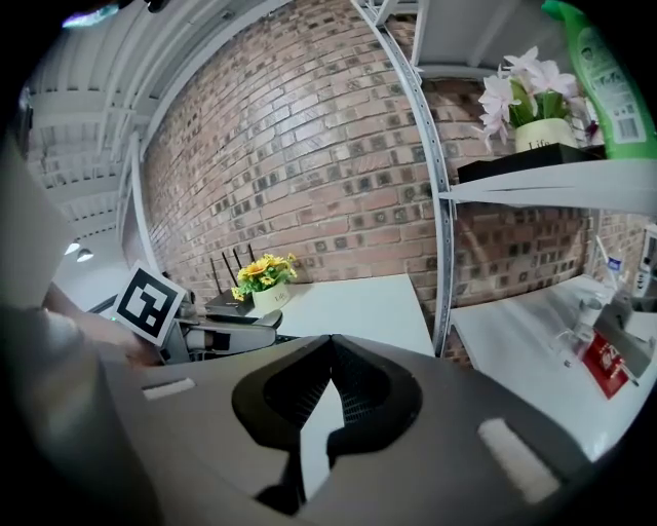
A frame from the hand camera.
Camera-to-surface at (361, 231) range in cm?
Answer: 52.4 cm
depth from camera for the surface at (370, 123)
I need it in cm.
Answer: 39.9 cm
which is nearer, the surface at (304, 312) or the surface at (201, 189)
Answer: The surface at (304, 312)
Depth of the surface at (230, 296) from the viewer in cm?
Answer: 57.7 cm
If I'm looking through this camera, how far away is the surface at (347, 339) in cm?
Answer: 9.7 cm
